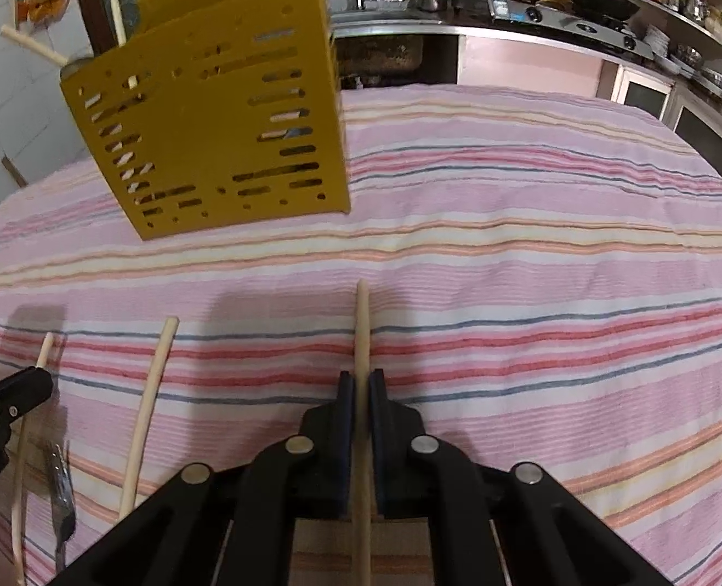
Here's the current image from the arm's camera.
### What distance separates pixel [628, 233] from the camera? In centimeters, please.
16 centimeters

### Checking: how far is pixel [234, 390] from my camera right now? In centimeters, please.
13 centimeters

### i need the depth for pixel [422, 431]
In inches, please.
3 inches

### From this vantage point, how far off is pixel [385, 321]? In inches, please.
6 inches

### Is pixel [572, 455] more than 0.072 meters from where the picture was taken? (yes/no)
yes

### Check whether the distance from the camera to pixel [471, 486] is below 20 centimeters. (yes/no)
yes

